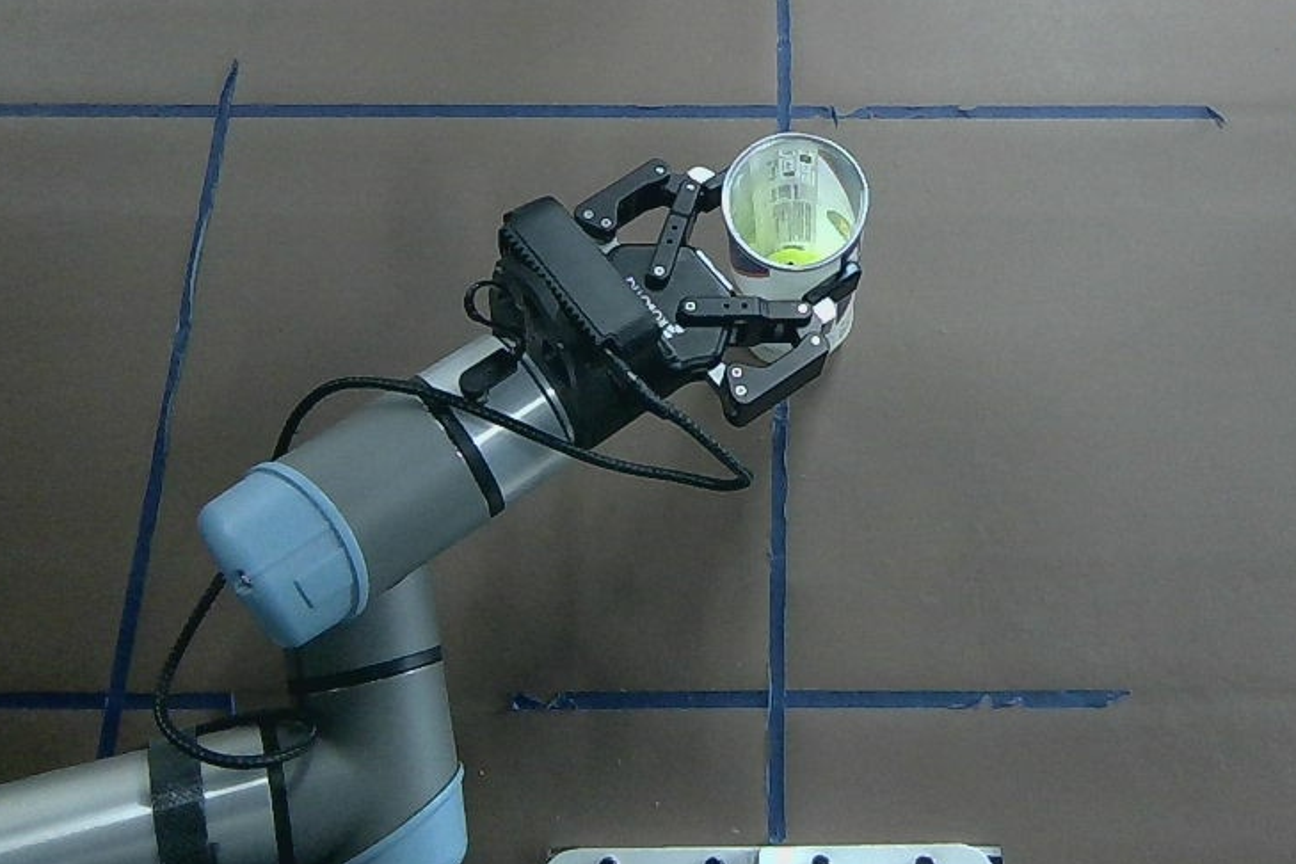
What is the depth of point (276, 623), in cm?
51.8
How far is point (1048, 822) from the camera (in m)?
0.735
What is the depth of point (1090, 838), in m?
0.731
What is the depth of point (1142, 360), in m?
0.834
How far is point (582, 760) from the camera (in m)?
0.742
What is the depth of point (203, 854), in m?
0.559
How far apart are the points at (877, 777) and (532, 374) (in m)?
0.348
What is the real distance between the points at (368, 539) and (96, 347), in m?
0.420
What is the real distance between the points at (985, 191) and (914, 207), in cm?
5.1
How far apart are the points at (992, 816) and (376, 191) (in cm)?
57.4
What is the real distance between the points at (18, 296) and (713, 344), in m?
0.538
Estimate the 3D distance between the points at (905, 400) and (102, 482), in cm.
52.0
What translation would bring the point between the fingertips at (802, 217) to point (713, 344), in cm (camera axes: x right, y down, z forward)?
-4.4, 6.5, -5.9
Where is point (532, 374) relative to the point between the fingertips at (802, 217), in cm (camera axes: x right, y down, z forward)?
-12.4, 7.6, -10.4
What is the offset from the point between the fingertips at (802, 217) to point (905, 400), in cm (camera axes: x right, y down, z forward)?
6.7, 11.6, 14.3
